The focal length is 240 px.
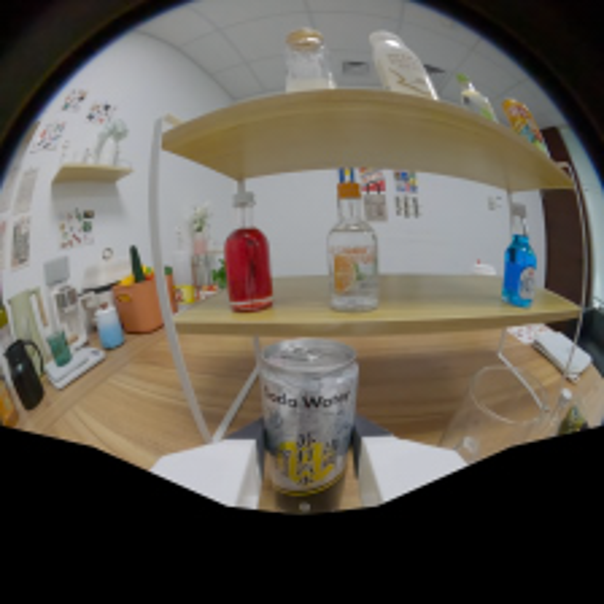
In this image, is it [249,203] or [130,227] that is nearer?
[249,203]

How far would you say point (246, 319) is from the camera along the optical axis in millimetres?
173

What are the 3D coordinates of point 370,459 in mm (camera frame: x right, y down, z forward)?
(26, 59, 72)

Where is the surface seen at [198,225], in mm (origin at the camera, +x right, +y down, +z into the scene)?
(-605, -458, 1226)

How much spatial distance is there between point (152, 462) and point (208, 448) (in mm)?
207

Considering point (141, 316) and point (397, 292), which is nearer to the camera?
point (397, 292)

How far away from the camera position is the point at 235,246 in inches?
6.92

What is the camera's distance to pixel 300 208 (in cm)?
186.0

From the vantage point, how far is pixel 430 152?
194 millimetres

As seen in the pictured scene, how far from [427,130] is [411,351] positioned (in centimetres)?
38.1

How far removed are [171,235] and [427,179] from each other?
200.4 cm

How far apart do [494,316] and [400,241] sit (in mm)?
1889

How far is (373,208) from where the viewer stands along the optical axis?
5.822ft

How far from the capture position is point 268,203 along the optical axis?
1.88 m

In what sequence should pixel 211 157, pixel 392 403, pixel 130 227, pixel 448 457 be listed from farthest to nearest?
pixel 130 227 > pixel 392 403 > pixel 211 157 > pixel 448 457

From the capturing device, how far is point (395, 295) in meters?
0.21

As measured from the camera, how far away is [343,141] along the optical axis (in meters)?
0.20

